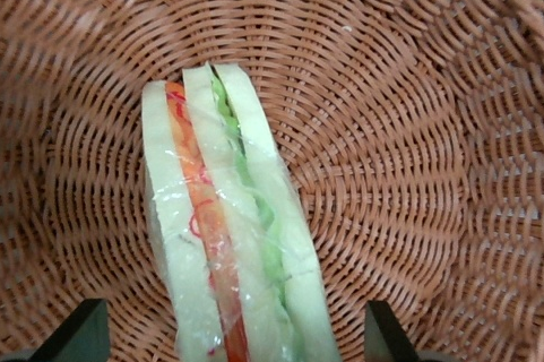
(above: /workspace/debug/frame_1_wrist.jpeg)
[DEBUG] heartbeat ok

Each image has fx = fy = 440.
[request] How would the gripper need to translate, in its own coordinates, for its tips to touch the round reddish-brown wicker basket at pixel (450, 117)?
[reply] That's 10.3 cm to the right, 6.7 cm up and 6.9 cm forward.
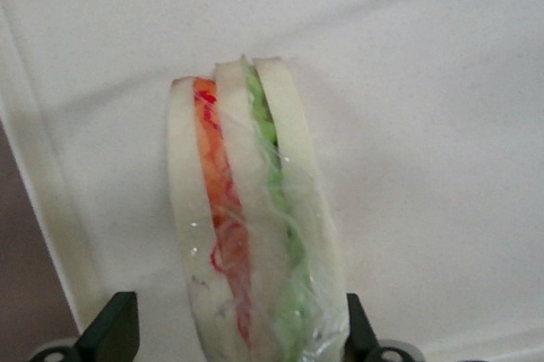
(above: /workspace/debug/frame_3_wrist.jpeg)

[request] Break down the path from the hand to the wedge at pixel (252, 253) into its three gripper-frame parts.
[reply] It's 0.6 cm to the right, 3.3 cm up and 3.1 cm back.
